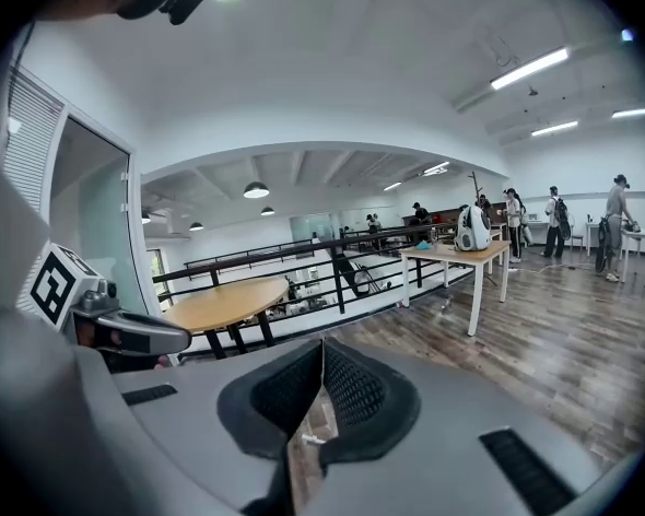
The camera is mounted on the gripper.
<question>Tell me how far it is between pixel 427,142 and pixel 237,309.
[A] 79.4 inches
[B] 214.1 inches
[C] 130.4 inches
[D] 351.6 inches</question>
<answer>[C]</answer>
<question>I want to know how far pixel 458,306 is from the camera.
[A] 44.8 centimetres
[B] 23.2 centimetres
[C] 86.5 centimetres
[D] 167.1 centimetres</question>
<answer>[D]</answer>
